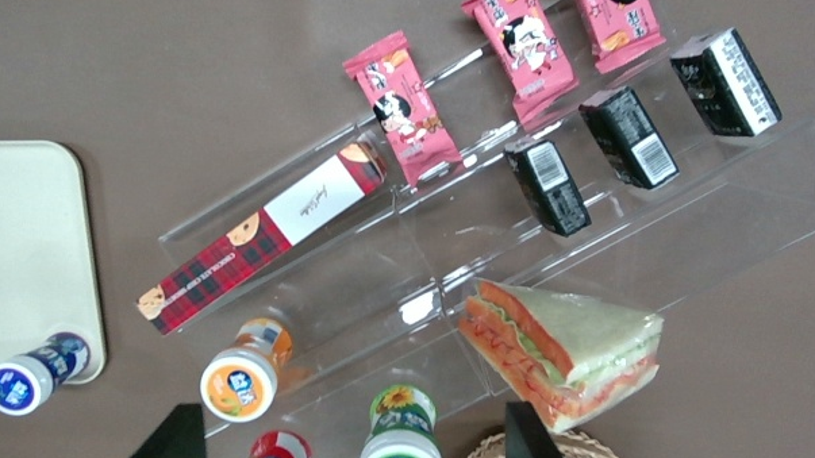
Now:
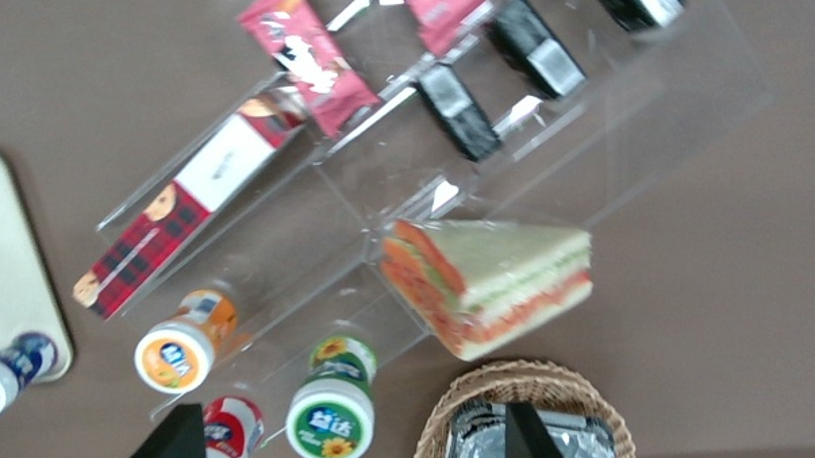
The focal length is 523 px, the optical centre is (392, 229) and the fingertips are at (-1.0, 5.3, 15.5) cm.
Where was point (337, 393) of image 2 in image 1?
[414, 447]
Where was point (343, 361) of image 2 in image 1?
[413, 412]
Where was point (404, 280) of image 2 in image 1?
[488, 342]
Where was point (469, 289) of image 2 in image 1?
[575, 366]
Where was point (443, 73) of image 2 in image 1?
[547, 150]
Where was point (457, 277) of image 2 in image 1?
[561, 352]
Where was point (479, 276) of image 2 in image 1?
[582, 353]
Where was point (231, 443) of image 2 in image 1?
out of view
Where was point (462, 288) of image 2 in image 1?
[569, 363]
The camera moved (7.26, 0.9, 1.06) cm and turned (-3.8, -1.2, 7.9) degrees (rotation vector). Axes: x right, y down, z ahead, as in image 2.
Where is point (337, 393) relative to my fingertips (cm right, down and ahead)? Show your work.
Match in image 1: (414, 447)
Lens distortion: small
Without the rotation = (414, 447) rotated by (3.8, 1.2, -7.9) degrees = (451, 402)
Disparity in x = 451 - 337 = 114 px
Pixels from centre = 451 - 392 = 59 px
Depth = (focal length · move right - pixels from centre · move ahead) / disparity = (523 · 7.26 - 59 · 1.06) / 114 = (3796.98 - 62.54) / 114 = 3734.44 / 114 = 32.8 cm
Right of the camera = (x - centre x) · depth / focal length = (337 - 392) · 32.8 / 523 = -3.4 cm
Down from the camera = (y - centre y) · depth / focal length = (393 - 229) · 32.8 / 523 = 10.3 cm
Offset = (right, down, depth) - fingertips = (-3.4, 10.3, 32.8) - (-1.0, 5.3, 15.5) = (-2.4, 5.0, 17.3) cm
Would the fingertips close on that exact spot? no
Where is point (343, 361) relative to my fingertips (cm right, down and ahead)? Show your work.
Match in image 1: (413, 412)
Lens distortion: small
Without the rotation = (413, 412) rotated by (3.8, 1.2, -7.9) degrees = (446, 369)
Disparity in x = 446 - 343 = 103 px
Pixels from centre = 446 - 392 = 54 px
Depth = (focal length · move right - pixels from centre · move ahead) / disparity = (523 · 7.26 - 54 · 1.06) / 103 = (3796.98 - 57.24) / 103 = 3739.74 / 103 = 36.3 cm
Right of the camera = (x - centre x) · depth / focal length = (343 - 392) · 36.3 / 523 = -3.4 cm
Down from the camera = (y - centre y) · depth / focal length = (361 - 229) · 36.3 / 523 = 9.2 cm
Offset = (right, down, depth) - fingertips = (-3.4, 9.2, 36.3) - (-1.0, 5.3, 15.5) = (-2.4, 3.9, 20.8) cm
Would the fingertips close on that exact spot? no
